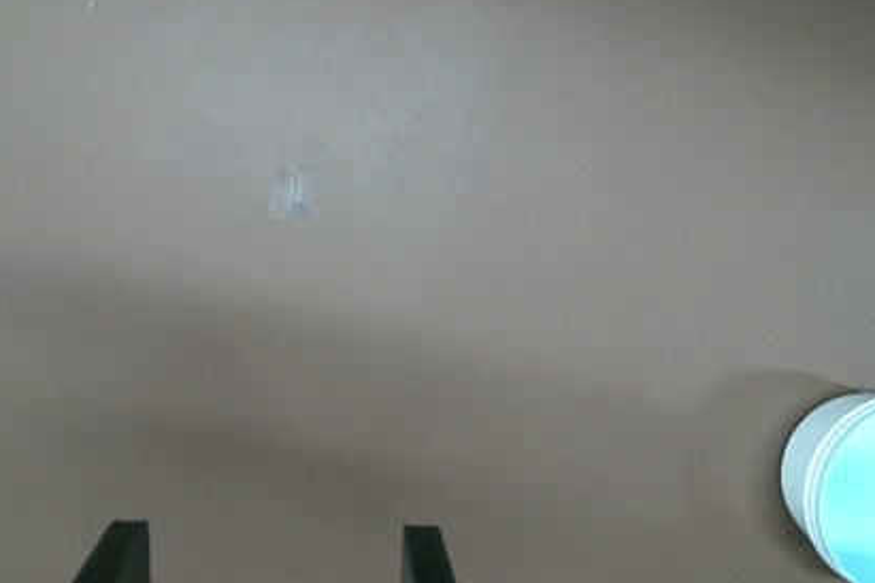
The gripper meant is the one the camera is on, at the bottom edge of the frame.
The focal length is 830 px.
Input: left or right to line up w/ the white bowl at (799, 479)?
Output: right
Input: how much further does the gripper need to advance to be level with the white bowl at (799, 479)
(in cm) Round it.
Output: Still 32 cm.
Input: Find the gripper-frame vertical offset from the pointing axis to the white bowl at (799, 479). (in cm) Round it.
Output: It's 10 cm down in the gripper's frame.
